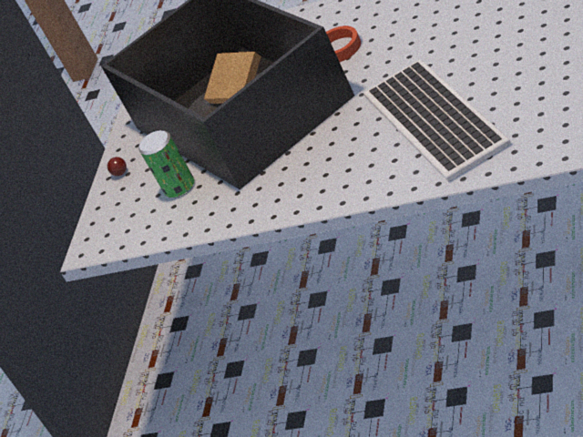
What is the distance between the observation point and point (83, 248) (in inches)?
110.79

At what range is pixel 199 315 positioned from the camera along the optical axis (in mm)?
3502

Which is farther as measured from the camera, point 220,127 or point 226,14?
point 226,14

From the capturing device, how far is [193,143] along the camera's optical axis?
279.9 cm

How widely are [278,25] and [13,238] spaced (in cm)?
73.5

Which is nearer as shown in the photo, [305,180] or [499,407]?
[305,180]

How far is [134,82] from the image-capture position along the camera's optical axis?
9.381 ft

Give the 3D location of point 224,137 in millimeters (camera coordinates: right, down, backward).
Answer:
(-124, -149, -2698)

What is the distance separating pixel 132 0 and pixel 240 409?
79.72 inches

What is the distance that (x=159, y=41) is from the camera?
300.9 cm

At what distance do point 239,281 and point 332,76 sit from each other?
34.71 inches

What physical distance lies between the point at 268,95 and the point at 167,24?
1.288ft

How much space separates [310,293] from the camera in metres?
3.406

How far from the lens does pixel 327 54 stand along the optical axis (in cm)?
276.9

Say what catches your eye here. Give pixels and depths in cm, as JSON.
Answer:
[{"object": "can", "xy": [167, 164], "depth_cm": 276.6}, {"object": "ball", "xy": [117, 166], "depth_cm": 292.6}]

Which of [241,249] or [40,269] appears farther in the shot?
[241,249]

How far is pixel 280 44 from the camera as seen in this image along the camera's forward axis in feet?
9.667

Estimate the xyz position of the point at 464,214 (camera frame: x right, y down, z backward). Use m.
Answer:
(0.402, -0.010, -3.403)
